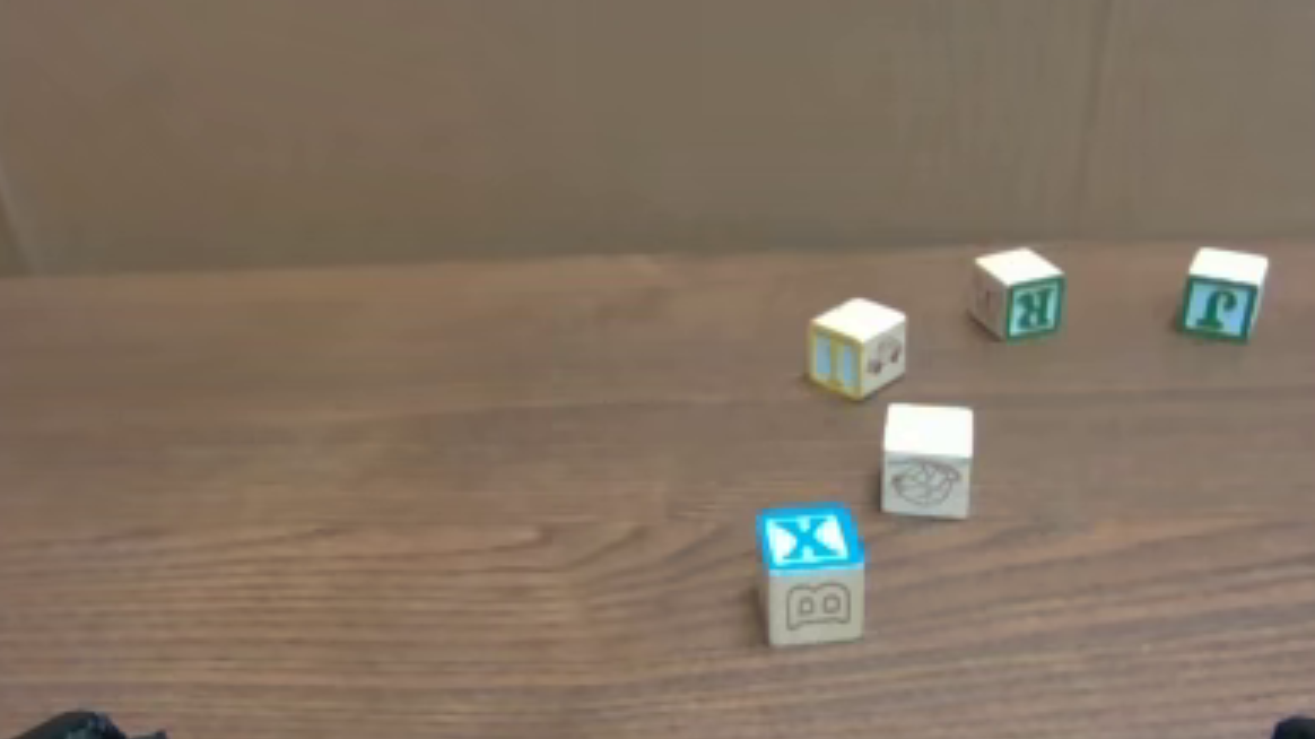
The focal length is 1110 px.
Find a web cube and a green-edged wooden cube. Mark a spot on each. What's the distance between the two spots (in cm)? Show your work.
Web cube: pixel (808, 533), depth: about 34.7 cm
Green-edged wooden cube: pixel (1221, 300), depth: about 49.2 cm
Gap in the image plane: about 22.2 cm
Depth gap = 49.2 - 34.7 = 14.5 cm
Total distance = sqrt(gap in the image plane^2 + depth gap^2) = sqrt(22.2^2 + 14.5^2) = 26.5 cm
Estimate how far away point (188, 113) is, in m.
0.656
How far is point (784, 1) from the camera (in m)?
0.573
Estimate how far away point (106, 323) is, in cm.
60.1
